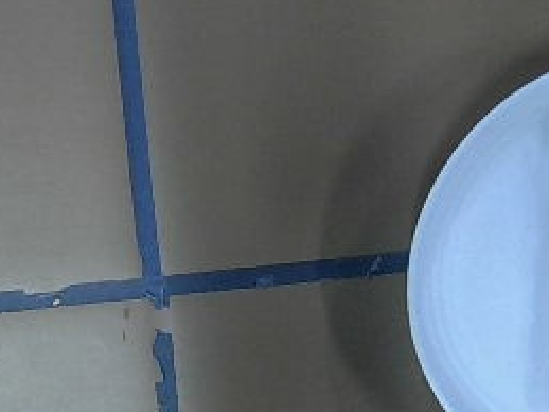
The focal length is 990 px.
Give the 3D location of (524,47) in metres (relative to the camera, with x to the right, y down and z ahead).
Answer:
(0.114, -0.071, 0.489)

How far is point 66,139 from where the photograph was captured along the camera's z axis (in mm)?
468

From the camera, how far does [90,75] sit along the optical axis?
0.467m

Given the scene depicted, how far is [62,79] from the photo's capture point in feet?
1.526

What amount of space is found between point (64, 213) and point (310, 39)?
0.140 meters

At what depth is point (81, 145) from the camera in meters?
0.469

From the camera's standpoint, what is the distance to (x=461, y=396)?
1.597 ft

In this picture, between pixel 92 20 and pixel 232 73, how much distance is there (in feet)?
0.227

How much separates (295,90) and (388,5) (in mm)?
56

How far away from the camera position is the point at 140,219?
18.70 inches

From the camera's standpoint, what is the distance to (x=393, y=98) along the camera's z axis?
1.589ft

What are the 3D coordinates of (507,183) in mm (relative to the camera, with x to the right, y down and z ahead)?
(108, -9, 491)

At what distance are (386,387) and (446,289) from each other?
56 millimetres

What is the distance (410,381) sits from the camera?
497 mm

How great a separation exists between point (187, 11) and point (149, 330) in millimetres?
151

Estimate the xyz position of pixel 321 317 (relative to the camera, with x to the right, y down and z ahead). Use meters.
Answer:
(0.023, 0.055, 0.490)

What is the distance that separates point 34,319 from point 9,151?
0.082 m

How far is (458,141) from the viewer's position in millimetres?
490
